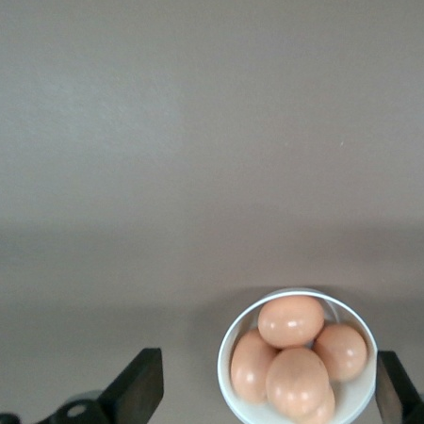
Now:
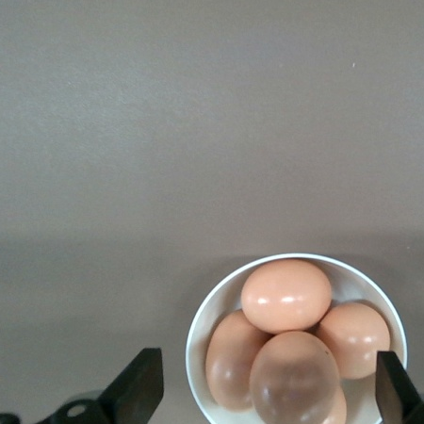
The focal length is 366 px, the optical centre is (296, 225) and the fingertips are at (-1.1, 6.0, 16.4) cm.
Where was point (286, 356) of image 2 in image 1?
[291, 366]
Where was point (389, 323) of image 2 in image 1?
[366, 341]
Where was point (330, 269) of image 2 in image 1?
[323, 300]
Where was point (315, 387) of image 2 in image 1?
[312, 388]
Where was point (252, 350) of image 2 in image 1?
[266, 361]
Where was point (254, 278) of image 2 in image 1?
[267, 308]
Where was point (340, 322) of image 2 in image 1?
[330, 340]
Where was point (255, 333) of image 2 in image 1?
[268, 348]
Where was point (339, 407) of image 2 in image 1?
[329, 401]
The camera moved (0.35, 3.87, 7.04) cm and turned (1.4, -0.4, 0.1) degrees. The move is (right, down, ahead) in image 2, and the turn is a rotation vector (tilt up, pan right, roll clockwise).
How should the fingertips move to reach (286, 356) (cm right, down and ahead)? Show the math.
Match in image 1: (291, 366)
Lens distortion: small
Without the rotation = (291, 366) rotated by (-1.4, 0.4, -0.1) degrees = (294, 376)
Disparity in y = 376 - 356 = 20 px
Pixels from centre = 376 - 225 = 151 px
Depth = (focal length × move down - pixels from centre × move ahead) / disparity = (366 × 3.87 - 151 × 7.04) / 20 = (1416.42 - 1063.04) / 20 = 353.38 / 20 = 17.7 cm
Right of the camera = (x - centre x) × depth / focal length = (286 - 296) × 17.7 / 366 = -0.5 cm
Down from the camera = (y - centre y) × depth / focal length = (356 - 225) × 17.7 / 366 = 6.3 cm
From the fingertips = (right, down, depth) - fingertips = (-0.5, 6.3, 17.7) - (-1.1, 6.0, 16.4) = (0.6, 0.3, 1.3) cm
Between the fingers? no
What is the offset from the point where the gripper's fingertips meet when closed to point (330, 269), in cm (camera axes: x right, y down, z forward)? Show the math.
Match in image 1: (323, 300)
Lens distortion: small
Without the rotation = (323, 300) rotated by (-1.4, 0.4, -0.1) degrees = (326, 309)
Disparity in y = 309 - 269 = 40 px
Pixels from centre = 309 - 225 = 84 px
Depth = (focal length × move down - pixels from centre × move ahead) / disparity = (366 × 3.87 - 84 × 7.04) / 40 = (1416.42 - 591.36) / 40 = 825.06 / 40 = 20.6 cm
Right of the camera = (x - centre x) × depth / focal length = (330 - 296) × 20.6 / 366 = 1.9 cm
Down from the camera = (y - centre y) × depth / focal length = (269 - 225) × 20.6 / 366 = 2.5 cm
From the fingertips = (right, down, depth) - fingertips = (1.9, 2.5, 20.6) - (-1.1, 6.0, 16.4) = (3.0, -3.5, 4.2) cm
Between the fingers? no
